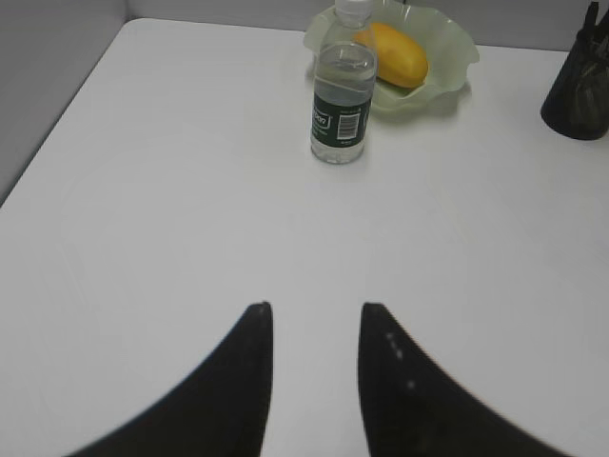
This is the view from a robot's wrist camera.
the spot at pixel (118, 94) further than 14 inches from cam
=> Yes.
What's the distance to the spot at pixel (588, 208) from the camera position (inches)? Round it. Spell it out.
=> Nineteen inches.
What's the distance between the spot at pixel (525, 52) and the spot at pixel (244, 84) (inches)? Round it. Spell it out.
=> Sixteen inches.
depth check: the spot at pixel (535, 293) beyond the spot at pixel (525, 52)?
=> No.
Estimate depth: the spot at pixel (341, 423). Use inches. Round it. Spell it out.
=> Thirteen inches.
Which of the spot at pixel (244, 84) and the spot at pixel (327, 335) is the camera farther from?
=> The spot at pixel (244, 84).
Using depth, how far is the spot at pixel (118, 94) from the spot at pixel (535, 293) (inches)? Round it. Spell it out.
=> Twenty inches.
